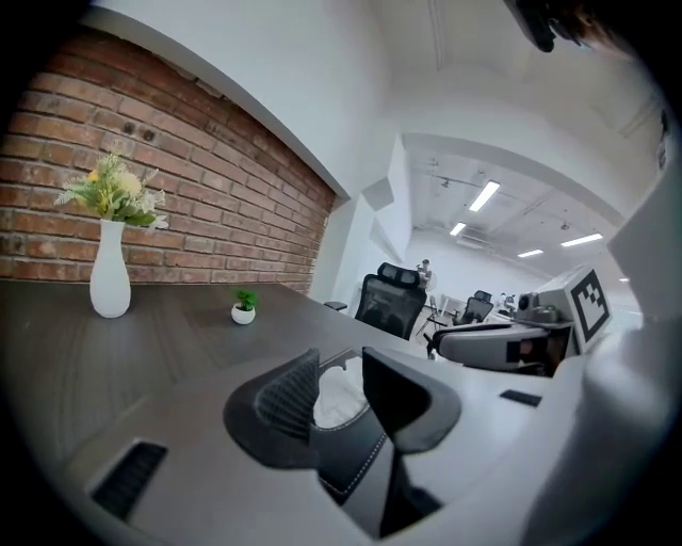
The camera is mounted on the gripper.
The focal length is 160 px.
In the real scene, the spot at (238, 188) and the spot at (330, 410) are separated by 73.8 cm, point to point.
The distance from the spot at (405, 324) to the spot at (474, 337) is 112.2 cm.
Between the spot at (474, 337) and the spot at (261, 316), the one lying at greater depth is the spot at (261, 316).
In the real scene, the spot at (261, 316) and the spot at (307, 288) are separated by 71.4 cm, point to point.
